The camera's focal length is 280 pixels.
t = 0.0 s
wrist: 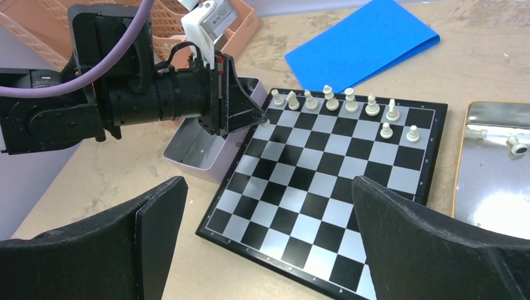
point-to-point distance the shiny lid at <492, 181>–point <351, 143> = 6.6 inches
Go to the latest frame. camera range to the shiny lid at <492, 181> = 12.4 inches
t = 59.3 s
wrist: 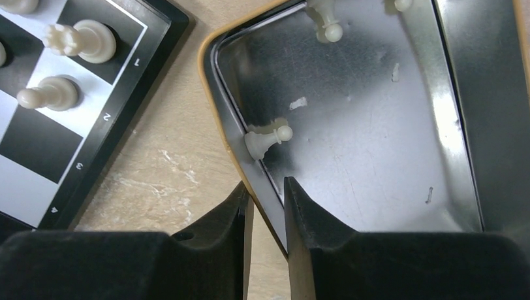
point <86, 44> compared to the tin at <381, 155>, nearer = point <86, 44>
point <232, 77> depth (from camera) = 5.8 inches
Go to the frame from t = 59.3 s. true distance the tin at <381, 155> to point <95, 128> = 6.1 inches
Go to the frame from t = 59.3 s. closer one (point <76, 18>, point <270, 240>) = point <76, 18>
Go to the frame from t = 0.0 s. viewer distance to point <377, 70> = 18.2 inches
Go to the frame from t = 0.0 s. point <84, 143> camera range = 27.3 inches
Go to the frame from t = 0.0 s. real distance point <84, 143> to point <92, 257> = 29.0 inches
